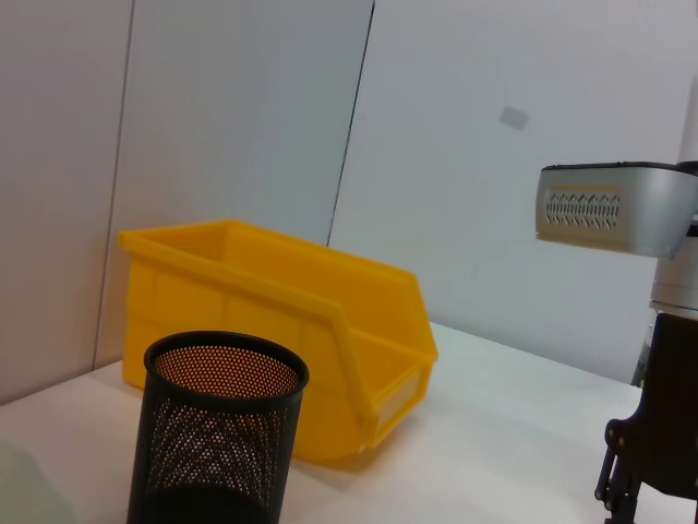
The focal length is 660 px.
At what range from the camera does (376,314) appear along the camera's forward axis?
544 mm

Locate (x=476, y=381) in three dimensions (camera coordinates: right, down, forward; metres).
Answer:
(0.134, 0.116, 0.664)

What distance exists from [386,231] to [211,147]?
1.033 feet

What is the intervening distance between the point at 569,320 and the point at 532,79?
0.280m

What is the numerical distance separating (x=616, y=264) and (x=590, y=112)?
171mm

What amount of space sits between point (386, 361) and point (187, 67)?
28.4 centimetres

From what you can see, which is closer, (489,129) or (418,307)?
(418,307)

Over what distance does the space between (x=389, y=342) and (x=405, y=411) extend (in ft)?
0.220

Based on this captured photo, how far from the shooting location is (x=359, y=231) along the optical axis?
33.77 inches

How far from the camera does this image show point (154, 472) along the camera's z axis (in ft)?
1.053

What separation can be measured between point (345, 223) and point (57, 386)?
0.451 metres

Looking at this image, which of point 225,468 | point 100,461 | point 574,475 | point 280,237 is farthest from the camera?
point 280,237

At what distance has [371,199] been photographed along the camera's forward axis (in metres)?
0.844

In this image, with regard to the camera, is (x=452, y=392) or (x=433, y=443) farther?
(x=452, y=392)

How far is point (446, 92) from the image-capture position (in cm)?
78.7

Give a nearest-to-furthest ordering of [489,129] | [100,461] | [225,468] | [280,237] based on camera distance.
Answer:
[225,468] < [100,461] < [280,237] < [489,129]

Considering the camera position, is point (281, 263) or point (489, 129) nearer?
point (281, 263)

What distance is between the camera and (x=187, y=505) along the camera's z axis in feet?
1.051

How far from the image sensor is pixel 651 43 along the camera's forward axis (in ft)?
2.298

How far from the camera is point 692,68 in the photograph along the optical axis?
69.1cm

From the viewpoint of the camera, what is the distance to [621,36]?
0.710 m

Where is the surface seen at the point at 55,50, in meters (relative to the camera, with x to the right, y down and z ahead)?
(-0.179, -0.134, 0.419)

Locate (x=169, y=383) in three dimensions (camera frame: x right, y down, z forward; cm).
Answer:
(-7.8, 5.4, 30.2)
